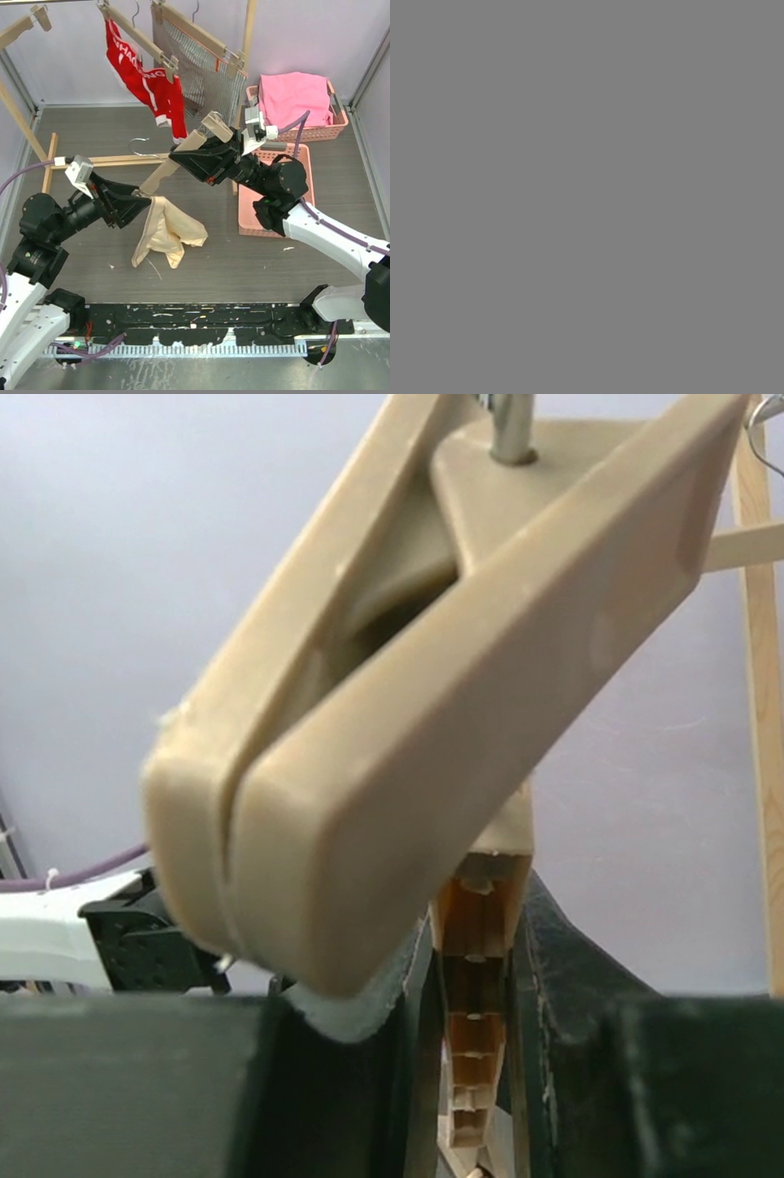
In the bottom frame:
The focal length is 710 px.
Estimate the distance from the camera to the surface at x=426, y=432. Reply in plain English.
0.079 m.

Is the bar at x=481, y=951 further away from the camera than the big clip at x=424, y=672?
Yes.

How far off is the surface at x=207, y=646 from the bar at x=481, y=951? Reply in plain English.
Roughly 0.665 m in a straight line.

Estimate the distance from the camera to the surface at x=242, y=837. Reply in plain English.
It's 0.055 m away.

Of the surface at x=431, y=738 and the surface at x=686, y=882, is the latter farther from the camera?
Yes.

